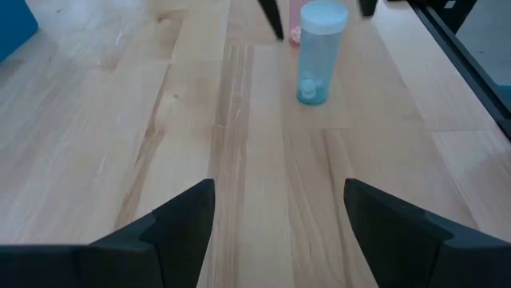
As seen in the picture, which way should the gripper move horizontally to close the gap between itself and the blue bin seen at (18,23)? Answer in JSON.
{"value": "left"}
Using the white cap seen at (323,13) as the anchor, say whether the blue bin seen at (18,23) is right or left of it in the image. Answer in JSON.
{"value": "left"}
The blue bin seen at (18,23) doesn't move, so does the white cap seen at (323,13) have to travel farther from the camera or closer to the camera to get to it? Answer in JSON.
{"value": "farther"}
